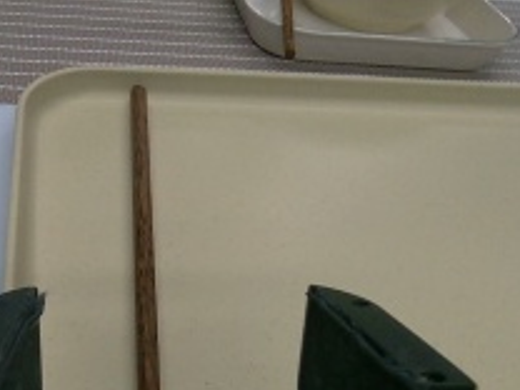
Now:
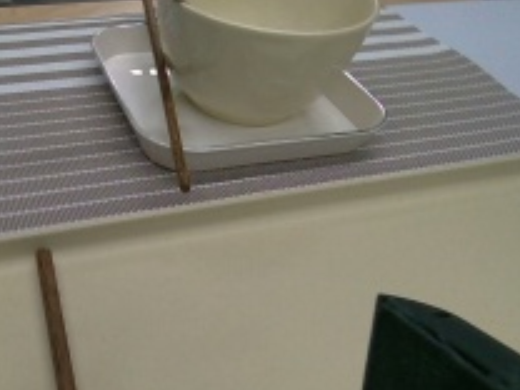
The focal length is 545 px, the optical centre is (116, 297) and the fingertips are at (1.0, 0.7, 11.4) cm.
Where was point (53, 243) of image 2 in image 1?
[149, 83]
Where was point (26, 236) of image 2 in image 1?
[124, 71]
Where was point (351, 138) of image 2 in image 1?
[473, 48]
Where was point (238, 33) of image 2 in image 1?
out of view
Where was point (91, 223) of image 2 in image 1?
[188, 71]
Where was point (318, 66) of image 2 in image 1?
out of view
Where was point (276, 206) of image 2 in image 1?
[379, 91]
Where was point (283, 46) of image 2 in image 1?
out of view
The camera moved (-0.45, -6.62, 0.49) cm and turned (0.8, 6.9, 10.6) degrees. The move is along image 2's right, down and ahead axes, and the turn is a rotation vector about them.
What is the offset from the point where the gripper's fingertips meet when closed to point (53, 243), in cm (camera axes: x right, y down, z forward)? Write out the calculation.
Same point in image 1: (149, 83)
Lens distortion: small
Corrected for the turn = (149, 83) rotated by (-0.8, -6.9, -10.6) degrees = (44, 94)
Shift in y = 94 - 243 = -149 px
Pixels from centre = 94 - 297 = -203 px
Depth = (focal length · move down - pixels from centre · move ahead) / shift = (545 · (-6.62) - (-203) · 0.49) / (-149) = (-3607.9 - (-99.47)) / (-149) = -3508.43 / (-149) = 23.5 cm
Right of the camera = (x - centre x) · depth / focal length = (53 - 116) · 23.5 / 545 = -2.7 cm
Down from the camera = (y - centre y) · depth / focal length = (243 - 297) · 23.5 / 545 = -2.3 cm
From the fingertips = (right, down, depth) - fingertips = (-2.7, -2.3, 23.5) - (1.0, 0.7, 11.4) = (-3.7, -3.0, 12.1) cm
Would closing now pinch that exact spot? no
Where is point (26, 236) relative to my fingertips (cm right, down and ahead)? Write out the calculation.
Same point in image 1: (124, 71)
Lens distortion: small
Corrected for the turn = (124, 71) rotated by (-0.8, -6.9, -10.6) degrees = (17, 86)
Shift in y = 86 - 236 = -150 px
Pixels from centre = 86 - 297 = -211 px
Depth = (focal length · move down - pixels from centre · move ahead) / shift = (545 · (-6.62) - (-211) · 0.49) / (-150) = (-3607.9 - (-103.39)) / (-150) = -3504.51 / (-150) = 23.4 cm
Right of the camera = (x - centre x) · depth / focal length = (26 - 116) · 23.4 / 545 = -3.9 cm
Down from the camera = (y - centre y) · depth / focal length = (236 - 297) · 23.4 / 545 = -2.6 cm
From the fingertips = (right, down, depth) - fingertips = (-3.9, -2.6, 23.4) - (1.0, 0.7, 11.4) = (-4.9, -3.3, 12.0) cm
Would closing now pinch that exact spot? no
